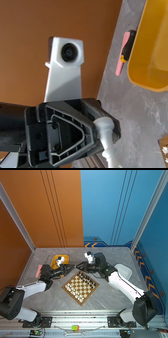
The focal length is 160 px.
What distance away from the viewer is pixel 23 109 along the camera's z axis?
25.5 centimetres

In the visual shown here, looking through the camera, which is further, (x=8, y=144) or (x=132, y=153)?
(x=132, y=153)

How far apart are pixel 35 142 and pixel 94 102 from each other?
3.12 inches

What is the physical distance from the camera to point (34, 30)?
24.80 inches

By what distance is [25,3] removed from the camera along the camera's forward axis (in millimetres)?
609

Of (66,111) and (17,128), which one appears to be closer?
(66,111)

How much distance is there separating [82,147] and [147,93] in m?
0.322

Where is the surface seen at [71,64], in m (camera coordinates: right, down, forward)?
(-0.014, -0.021, 0.195)

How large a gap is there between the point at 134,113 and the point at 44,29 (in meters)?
0.447

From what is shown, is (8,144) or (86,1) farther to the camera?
(86,1)

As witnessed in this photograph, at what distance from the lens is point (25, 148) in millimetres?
254

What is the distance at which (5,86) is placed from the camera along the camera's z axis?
63.5cm

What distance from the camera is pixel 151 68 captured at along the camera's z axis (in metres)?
0.406

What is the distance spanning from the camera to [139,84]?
0.350 metres

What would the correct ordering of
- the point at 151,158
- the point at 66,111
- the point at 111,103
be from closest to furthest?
the point at 66,111, the point at 151,158, the point at 111,103

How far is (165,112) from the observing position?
33.9cm

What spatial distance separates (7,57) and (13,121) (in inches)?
17.41

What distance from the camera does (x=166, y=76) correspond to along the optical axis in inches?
13.98

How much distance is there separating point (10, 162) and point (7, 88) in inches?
15.44

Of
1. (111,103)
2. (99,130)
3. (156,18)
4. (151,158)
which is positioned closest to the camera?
(99,130)

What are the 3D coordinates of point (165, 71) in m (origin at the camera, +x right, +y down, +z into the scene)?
(0.199, -0.028, 0.363)

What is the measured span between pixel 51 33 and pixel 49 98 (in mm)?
489

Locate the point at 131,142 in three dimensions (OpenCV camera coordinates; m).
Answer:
(0.137, 0.158, 0.421)
